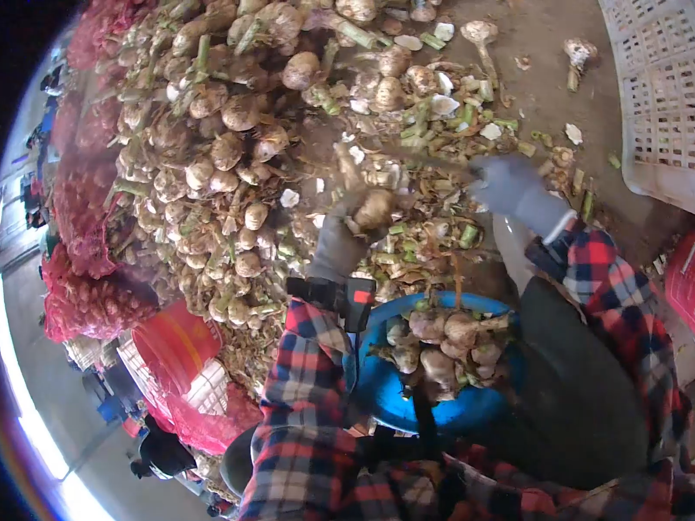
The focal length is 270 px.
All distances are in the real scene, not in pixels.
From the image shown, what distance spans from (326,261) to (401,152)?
22.0cm

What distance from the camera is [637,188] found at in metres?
0.251

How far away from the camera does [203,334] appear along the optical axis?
2.278 feet

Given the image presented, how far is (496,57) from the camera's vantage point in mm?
293

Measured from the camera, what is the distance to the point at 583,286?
19.3cm

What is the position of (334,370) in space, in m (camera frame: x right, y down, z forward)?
(-0.019, 0.132, 0.305)

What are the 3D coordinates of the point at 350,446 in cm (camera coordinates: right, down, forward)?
(-0.6, 19.4, 23.2)

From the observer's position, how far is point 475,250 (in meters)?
0.426

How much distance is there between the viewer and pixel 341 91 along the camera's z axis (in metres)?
0.400

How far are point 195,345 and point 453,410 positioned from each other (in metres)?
0.703

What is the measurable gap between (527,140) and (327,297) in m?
0.388

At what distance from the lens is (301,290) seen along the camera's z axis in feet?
1.077

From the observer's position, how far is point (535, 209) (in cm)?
23.7

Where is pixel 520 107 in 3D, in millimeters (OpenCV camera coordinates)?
(266, -254, 311)

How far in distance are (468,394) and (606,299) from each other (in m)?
0.433

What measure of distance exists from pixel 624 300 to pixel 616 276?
0.032 meters

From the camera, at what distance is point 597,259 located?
175 millimetres
